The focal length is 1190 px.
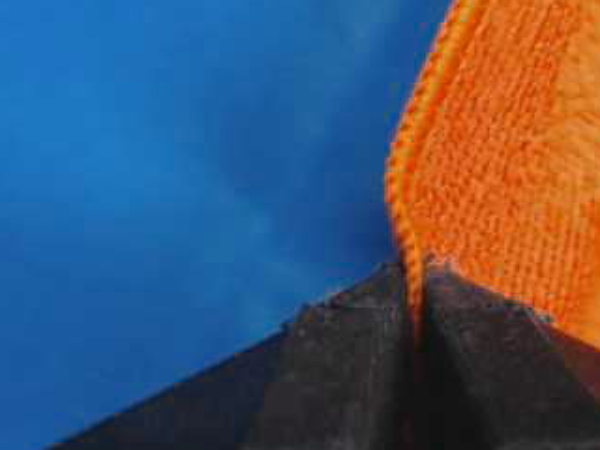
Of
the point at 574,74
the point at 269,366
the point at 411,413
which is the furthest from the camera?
the point at 574,74

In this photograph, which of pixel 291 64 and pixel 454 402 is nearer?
pixel 454 402

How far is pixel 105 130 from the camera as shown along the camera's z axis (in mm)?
235

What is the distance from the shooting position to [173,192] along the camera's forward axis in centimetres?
22.9

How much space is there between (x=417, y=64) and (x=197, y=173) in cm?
4.8

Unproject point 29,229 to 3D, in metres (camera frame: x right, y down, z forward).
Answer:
(-0.051, 0.001, 0.229)

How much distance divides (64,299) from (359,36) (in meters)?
0.077

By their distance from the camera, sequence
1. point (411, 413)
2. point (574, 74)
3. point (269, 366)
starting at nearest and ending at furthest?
point (269, 366) < point (411, 413) < point (574, 74)

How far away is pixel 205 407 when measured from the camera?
10.3 cm

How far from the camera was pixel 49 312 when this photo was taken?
22.3 cm

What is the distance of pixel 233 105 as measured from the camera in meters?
0.234

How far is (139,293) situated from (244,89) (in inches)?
1.78

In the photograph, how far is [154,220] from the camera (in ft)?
0.746

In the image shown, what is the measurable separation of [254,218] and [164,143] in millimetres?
24

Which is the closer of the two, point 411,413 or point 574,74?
point 411,413

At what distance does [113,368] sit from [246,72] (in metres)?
0.063

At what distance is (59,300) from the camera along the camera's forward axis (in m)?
0.224

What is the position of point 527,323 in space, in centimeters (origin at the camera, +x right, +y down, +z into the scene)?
(2.5, 1.1, 13.1)

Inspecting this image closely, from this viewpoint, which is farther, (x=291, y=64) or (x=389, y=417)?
(x=291, y=64)

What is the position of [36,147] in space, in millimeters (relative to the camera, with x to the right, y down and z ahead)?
(-51, -15, 235)

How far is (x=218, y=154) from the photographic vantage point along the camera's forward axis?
231 mm

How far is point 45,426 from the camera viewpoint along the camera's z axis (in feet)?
0.709

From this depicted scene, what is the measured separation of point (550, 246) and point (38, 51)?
10.9 cm
